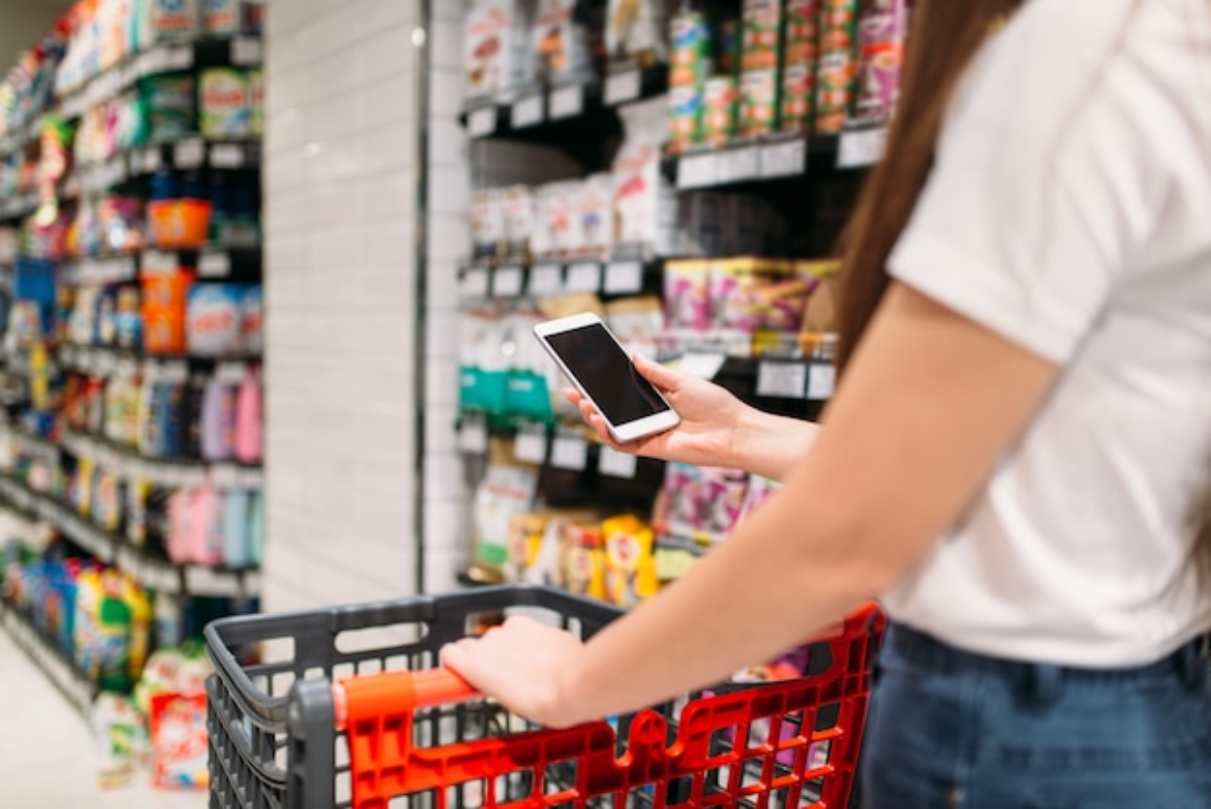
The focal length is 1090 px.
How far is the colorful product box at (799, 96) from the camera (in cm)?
193.2
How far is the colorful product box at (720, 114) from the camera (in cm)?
203.5
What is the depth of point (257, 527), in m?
3.51
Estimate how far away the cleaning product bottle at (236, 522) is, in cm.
350.4
